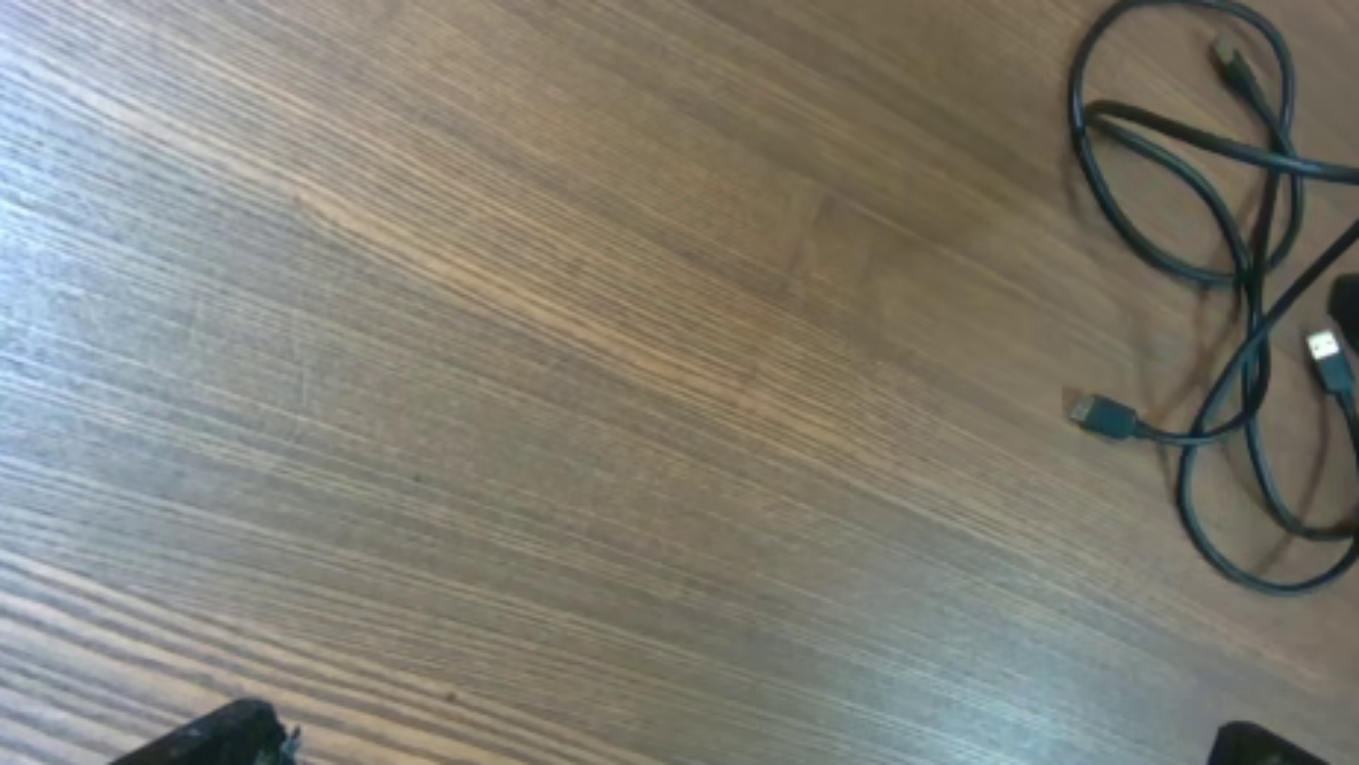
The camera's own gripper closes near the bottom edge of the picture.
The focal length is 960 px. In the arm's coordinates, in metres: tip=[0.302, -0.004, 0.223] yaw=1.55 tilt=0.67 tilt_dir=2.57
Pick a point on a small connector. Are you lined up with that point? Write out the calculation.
Small connector: pixel (1098, 416)
Where the gripper would land if lowered straight down: (470, 590)
Error right in the picture ≈ 0.263 m
Error up in the picture ≈ 0.072 m
Picture right, in the arm's axes = (cos(yaw), sin(yaw)) = (cos(1.55), sin(1.55)) = (0.021, 1.000)
Picture up, in the arm's axes = (-sin(yaw), cos(yaw)) = (-1.000, 0.021)
Move = error right × picture right + error up × picture up = 0.263 × (0.021, 1.000) + 0.072 × (-1.000, 0.021) = (-0.066, 0.265) m
Goal = tip + move = (0.302, -0.004) + (-0.066, 0.265) = (0.236, 0.261) m
Length of the move = √((-0.066)² + 0.265²) = 0.273 m
Lined up (within 0.02 m)? 0.273 ≥ 0.02, so no
